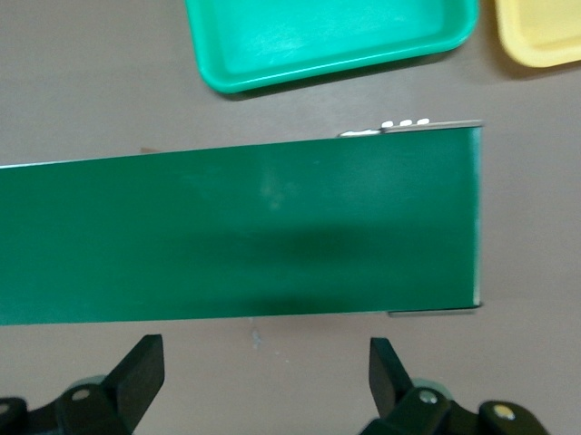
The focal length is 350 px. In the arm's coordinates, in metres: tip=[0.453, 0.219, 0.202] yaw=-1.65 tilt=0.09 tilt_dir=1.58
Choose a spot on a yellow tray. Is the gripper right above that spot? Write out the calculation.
Yellow tray: pixel (539, 31)
Where the gripper would land: (293, 269)
Offset right in the image ≈ 0.222 m
Offset up in the image ≈ 0.207 m
Image right, in the arm's axes = (cos(yaw), sin(yaw)) = (cos(-1.65), sin(-1.65)) = (-0.079, -0.997)
Image up, in the arm's axes = (-sin(yaw), cos(yaw)) = (0.997, -0.079)
Move = offset right · image right + offset up · image up = 0.222 · (-0.079, -0.997) + 0.207 · (0.997, -0.079) = (0.189, -0.238) m
Target = tip + move = (0.453, 0.219) + (0.189, -0.238) = (0.642, -0.019) m
Length of the move = √(0.189² + (-0.238)²) = 0.304 m
Lined up (within 0.02 m)? 0.304 ≥ 0.02, so no
